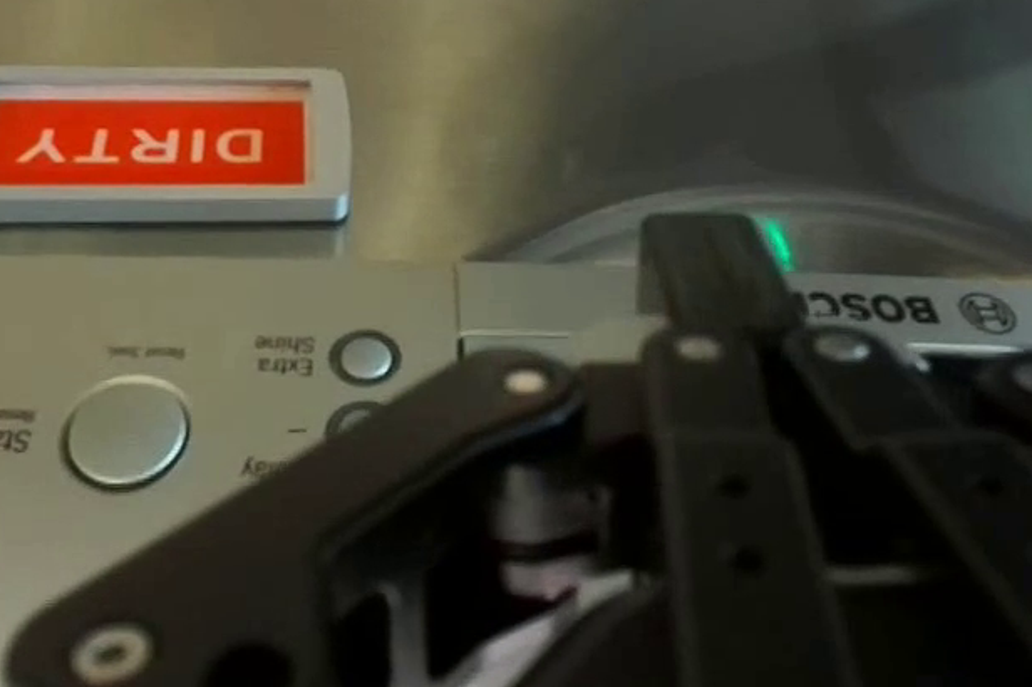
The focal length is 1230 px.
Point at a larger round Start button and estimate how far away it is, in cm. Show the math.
Pixel: (129, 426)
Edge pixels: (64, 433), (188, 433)
Size in pixels = 188 - 64 = 124 px
Physical size ~ 2.2 cm
Distance = focal length * physical size / size in pixels = 1230 * 2.2 / 124 = 21.8 cm
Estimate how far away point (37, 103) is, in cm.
29.5
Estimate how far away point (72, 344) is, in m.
0.23
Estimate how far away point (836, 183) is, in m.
0.32
